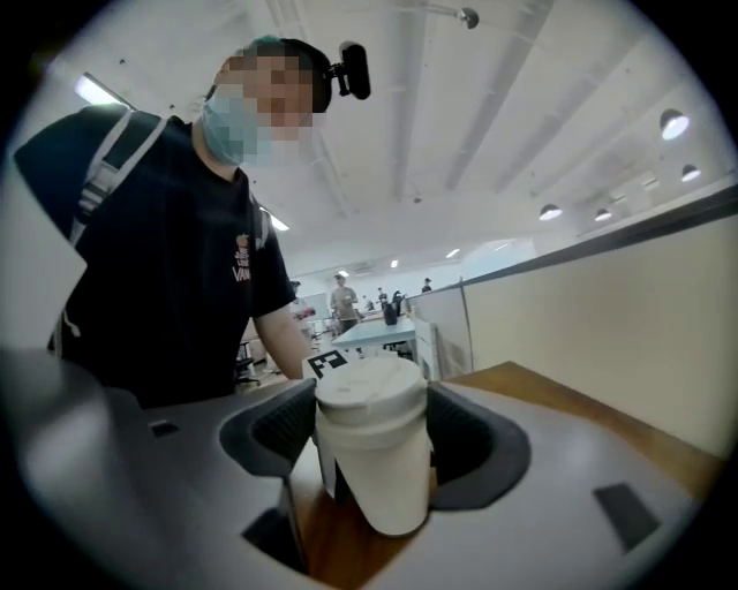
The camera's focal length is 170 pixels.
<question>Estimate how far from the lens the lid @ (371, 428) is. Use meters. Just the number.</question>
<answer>0.07</answer>
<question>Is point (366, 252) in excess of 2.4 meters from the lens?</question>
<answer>yes</answer>
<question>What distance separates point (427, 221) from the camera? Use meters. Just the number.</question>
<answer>3.95</answer>
